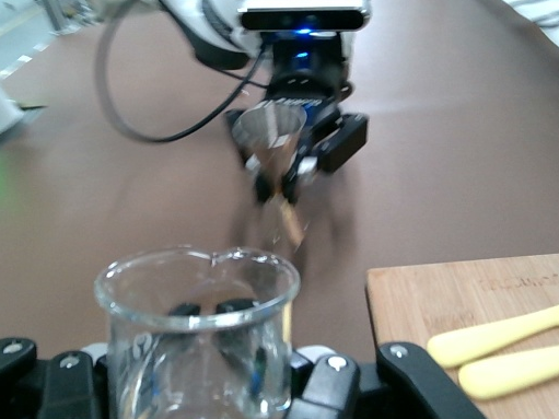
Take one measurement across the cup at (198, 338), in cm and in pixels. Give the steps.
True size ≈ 5.1 cm
Edges: (108, 338), (289, 338)
Size in the image = 289 - 108 = 181 px
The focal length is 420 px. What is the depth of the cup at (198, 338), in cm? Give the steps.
Distance = focal length · true size / size in the image = 420 · 5.1 / 181 = 11.8 cm
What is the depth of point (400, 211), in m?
0.43
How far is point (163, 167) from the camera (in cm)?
59.5
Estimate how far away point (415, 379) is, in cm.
9.6
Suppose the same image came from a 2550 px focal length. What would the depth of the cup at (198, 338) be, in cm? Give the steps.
Distance = focal length · true size / size in the image = 2550 · 5.1 / 181 = 71.9 cm
